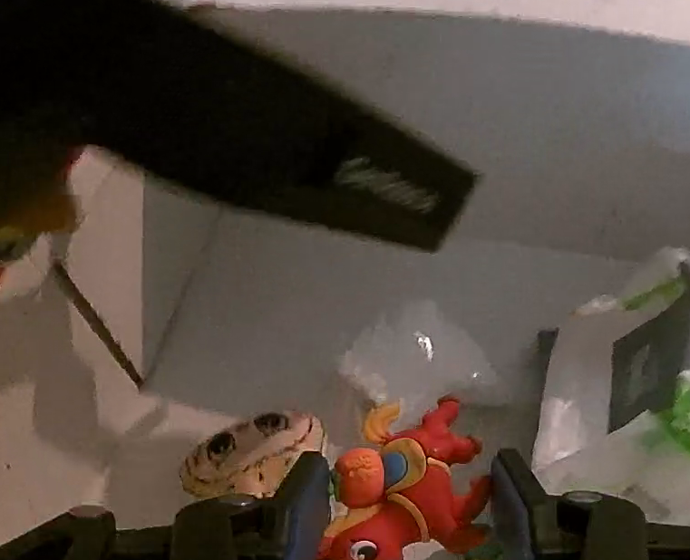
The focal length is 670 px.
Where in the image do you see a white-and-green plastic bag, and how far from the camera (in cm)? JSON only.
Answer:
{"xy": [661, 400], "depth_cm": 15.9}

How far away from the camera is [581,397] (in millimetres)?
200

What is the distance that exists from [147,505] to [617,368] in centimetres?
17.2

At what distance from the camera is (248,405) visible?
9.97 inches

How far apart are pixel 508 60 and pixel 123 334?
6.77 inches

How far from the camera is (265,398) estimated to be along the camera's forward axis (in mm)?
254

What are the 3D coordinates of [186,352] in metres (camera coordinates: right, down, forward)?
(-0.066, 0.029, 0.274)

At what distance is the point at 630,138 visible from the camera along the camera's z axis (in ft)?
0.727

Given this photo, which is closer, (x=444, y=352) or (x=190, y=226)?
(x=444, y=352)

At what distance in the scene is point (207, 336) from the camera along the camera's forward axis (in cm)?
27.7

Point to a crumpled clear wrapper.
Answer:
(416, 355)

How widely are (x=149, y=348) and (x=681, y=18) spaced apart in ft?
1.226

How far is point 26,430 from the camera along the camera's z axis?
201 mm

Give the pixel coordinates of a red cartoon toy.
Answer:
(407, 491)

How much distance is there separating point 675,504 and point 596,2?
0.354 m

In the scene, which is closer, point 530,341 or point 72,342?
point 72,342

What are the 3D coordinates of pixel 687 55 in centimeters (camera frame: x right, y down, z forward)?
(10.9, -7.4, 19.0)

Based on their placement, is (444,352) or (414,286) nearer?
(444,352)

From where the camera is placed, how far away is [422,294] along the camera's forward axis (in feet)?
0.887

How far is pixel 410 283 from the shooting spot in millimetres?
275
